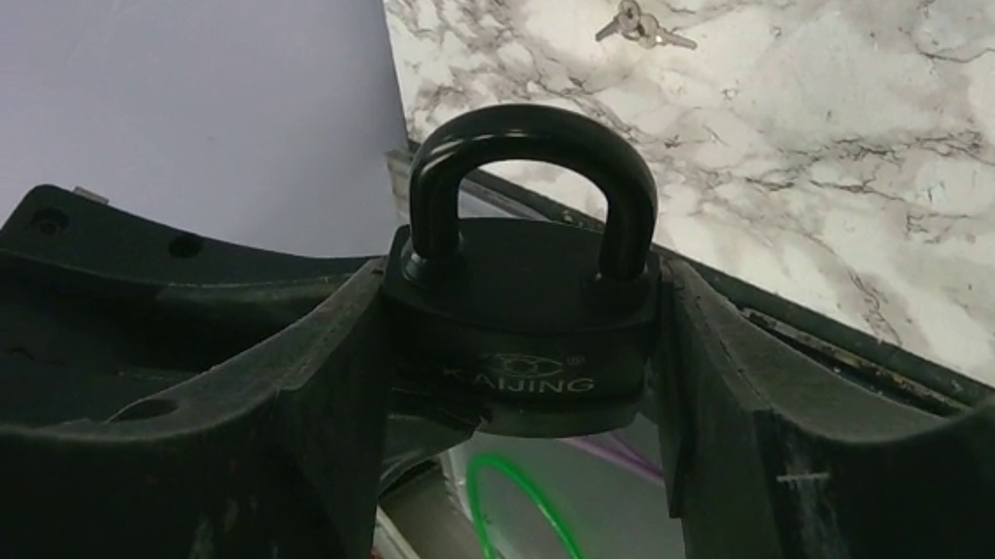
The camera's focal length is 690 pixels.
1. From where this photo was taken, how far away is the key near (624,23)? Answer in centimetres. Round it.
approximately 41 centimetres
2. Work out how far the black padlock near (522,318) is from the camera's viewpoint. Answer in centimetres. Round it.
approximately 12 centimetres
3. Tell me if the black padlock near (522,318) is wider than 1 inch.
yes
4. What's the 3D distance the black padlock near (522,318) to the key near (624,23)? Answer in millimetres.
approximately 312 millimetres
